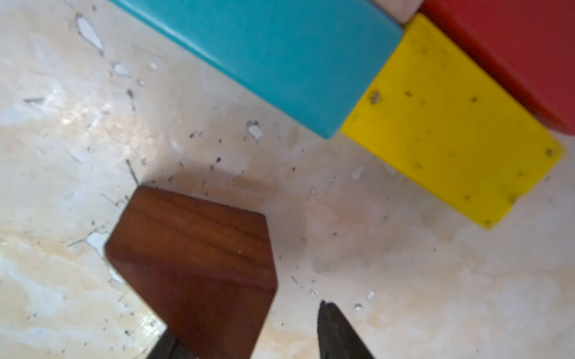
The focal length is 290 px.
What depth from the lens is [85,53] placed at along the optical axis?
6.9cm

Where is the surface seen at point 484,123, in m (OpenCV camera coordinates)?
(0.052, -0.014, 0.084)

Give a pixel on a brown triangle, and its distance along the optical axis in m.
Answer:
[196,265], 0.075 m

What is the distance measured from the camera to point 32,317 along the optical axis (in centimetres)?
10.2

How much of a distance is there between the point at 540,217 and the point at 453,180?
0.064 m

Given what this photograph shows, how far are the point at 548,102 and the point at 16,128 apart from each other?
0.478 ft

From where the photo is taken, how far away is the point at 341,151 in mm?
97

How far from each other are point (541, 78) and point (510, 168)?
0.024 meters

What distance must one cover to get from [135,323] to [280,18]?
0.114 m

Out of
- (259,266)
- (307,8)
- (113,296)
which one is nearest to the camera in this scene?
(307,8)

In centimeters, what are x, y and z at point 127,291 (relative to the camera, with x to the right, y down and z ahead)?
(-5.9, 3.8, 10.5)

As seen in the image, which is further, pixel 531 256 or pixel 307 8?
pixel 531 256

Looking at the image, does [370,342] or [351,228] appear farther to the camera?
[370,342]

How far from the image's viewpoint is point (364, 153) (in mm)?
99

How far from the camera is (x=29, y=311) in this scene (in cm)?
10.1

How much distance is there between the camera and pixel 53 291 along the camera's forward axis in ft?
0.325

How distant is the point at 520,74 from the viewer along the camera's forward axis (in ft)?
0.263

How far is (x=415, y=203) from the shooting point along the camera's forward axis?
11.2cm
